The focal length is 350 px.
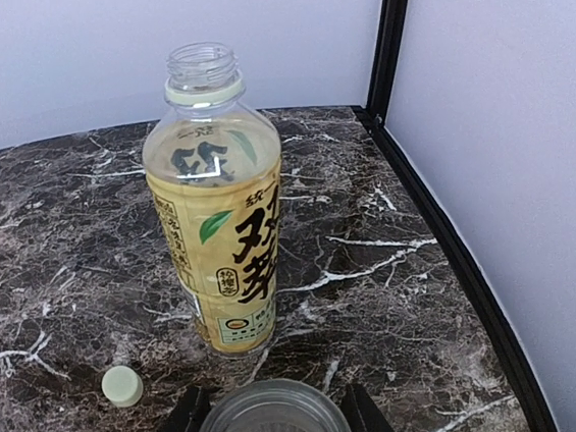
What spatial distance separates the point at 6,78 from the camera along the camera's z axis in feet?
1.321

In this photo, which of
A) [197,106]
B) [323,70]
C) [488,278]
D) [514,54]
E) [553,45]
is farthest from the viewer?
[323,70]

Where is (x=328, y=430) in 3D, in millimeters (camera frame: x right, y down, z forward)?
(11, 57, 81)

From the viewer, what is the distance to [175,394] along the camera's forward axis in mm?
222

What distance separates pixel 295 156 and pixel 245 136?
0.305 metres

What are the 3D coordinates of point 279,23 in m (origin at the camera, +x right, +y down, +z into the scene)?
(-0.010, -0.287, 0.468)

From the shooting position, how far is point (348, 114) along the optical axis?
1.732 feet

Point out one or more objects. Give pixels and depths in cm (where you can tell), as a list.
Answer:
- small clear bottle (274, 427)
- cream-white cap (121, 383): 21.3 cm
- tea bottle (218, 232): 14.6 cm

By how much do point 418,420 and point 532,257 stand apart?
7.85 inches

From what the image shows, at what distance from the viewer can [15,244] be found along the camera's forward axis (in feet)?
1.014

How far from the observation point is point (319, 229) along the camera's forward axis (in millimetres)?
348

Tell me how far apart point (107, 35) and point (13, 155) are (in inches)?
9.60

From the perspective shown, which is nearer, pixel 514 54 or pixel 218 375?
pixel 218 375

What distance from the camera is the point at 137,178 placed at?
395 millimetres

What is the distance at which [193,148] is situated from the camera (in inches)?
5.15

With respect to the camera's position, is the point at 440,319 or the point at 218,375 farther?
the point at 440,319

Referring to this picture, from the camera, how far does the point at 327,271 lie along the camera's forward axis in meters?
0.311

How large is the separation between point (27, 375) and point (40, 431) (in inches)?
2.05
